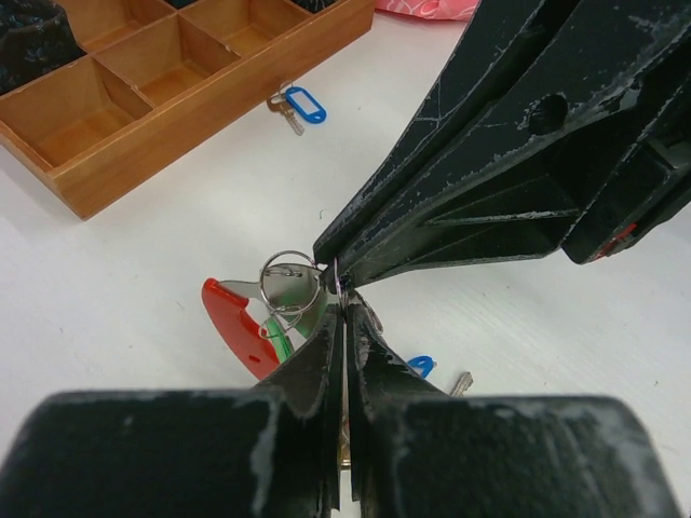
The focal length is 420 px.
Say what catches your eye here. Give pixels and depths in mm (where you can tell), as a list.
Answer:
- brown wooden compartment tray (162, 162): 329 mm
- keyring (289, 278)
- green tag (283, 334): 160 mm
- curved red strap (230, 322): 185 mm
- blue tag (303, 106): 380 mm

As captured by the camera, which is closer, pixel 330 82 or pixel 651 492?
pixel 651 492

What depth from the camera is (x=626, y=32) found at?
76 mm

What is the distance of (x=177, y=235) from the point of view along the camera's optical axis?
1.006ft

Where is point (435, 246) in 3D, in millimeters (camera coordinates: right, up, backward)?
(27, 4, -139)

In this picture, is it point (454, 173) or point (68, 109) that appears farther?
point (68, 109)

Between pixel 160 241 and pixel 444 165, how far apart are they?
25.5cm

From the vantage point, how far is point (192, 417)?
3.3cm

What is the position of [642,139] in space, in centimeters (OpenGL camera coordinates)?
(6.7, 2.7, -9.5)

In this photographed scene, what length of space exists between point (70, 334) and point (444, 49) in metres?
0.430

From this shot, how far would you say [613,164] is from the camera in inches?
4.09

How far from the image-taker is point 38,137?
326 millimetres

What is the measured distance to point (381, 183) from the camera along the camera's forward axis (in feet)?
0.382

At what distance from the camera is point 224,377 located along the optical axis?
262mm

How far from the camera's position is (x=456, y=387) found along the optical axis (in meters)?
0.272

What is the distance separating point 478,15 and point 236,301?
0.435 feet

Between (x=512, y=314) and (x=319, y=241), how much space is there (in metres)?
0.217

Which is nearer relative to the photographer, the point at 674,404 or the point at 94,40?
the point at 674,404
